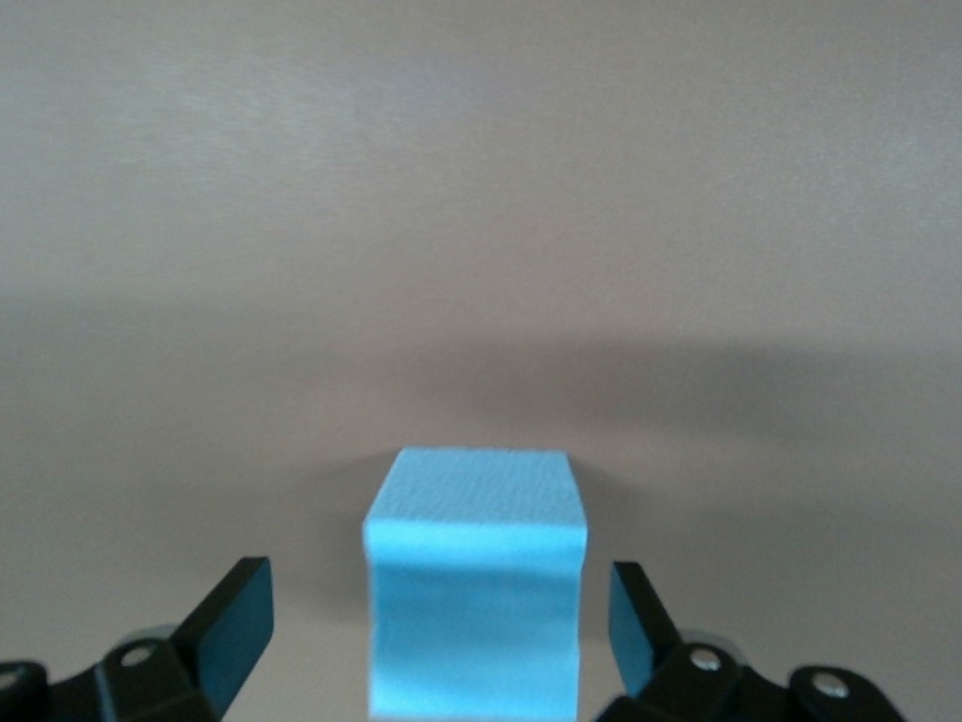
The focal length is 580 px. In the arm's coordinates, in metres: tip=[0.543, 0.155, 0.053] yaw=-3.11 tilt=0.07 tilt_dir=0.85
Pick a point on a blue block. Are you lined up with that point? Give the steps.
Blue block: pixel (474, 590)
Where the gripper would land: (446, 575)
Offset right in the image ≈ 0.008 m
Offset up in the image ≈ 0.003 m
Image right, in the arm's axes = (cos(yaw), sin(yaw)) = (cos(-3.11), sin(-3.11)) = (-1.000, -0.032)
Image up, in the arm's axes = (-sin(yaw), cos(yaw)) = (0.032, -1.000)
Move = offset right × image right + offset up × image up = 0.008 × (-1.000, -0.032) + 0.003 × (0.032, -1.000) = (-0.008, -0.003) m
Goal = tip + move = (0.543, 0.155) + (-0.008, -0.003) = (0.535, 0.152) m
Length of the move = √((-0.008)² + (-0.003)²) = 0.009 m
Lined up (within 0.02 m)? 0.009 < 0.02, so yes
